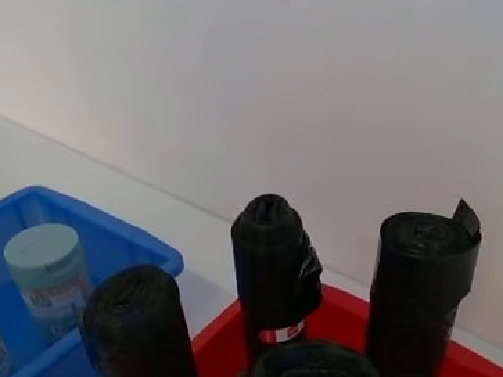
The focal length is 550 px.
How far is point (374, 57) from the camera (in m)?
0.354
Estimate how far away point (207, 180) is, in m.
0.522
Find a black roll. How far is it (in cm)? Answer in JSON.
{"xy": [427, 252], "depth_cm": 25.0}
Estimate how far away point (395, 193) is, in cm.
40.2
